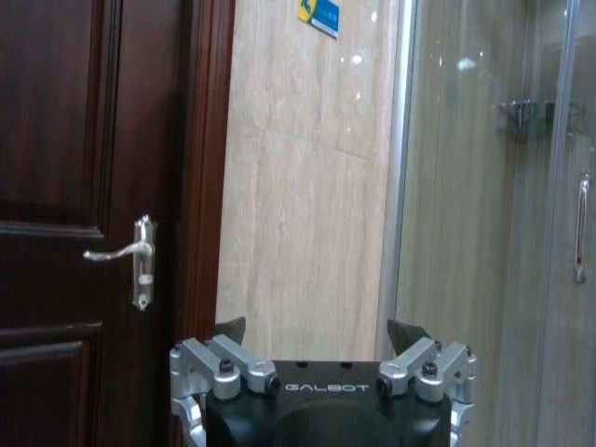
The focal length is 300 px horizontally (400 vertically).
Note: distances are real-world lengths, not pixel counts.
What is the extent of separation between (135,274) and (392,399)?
63.0 centimetres

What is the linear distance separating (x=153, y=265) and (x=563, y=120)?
84.2 cm

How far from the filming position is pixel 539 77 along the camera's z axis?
2.024ft

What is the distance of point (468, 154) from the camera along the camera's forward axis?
728mm

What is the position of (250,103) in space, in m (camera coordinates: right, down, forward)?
(-0.110, -0.197, 0.647)

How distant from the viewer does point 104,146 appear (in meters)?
0.602

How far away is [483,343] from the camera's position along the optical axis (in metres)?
0.671

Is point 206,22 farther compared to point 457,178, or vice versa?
point 457,178

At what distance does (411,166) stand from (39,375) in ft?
3.013

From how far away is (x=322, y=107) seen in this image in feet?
2.458

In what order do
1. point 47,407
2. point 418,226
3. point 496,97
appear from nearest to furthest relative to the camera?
point 47,407 → point 496,97 → point 418,226

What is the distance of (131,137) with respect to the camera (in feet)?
2.043

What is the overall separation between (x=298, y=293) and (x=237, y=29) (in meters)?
0.458

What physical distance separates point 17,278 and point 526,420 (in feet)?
3.216

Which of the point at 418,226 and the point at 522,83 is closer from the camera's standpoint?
the point at 522,83

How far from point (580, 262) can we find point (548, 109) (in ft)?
0.755

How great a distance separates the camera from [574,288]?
0.555 metres

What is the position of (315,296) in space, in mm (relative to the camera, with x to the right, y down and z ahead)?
(34, 131, 762)

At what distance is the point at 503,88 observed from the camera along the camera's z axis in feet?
2.212

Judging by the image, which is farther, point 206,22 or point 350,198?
point 350,198

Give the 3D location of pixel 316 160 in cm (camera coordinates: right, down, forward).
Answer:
(3.6, -12.2, 74.5)

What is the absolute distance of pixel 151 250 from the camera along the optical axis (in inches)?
24.79

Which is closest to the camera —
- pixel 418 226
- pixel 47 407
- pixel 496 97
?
pixel 47 407
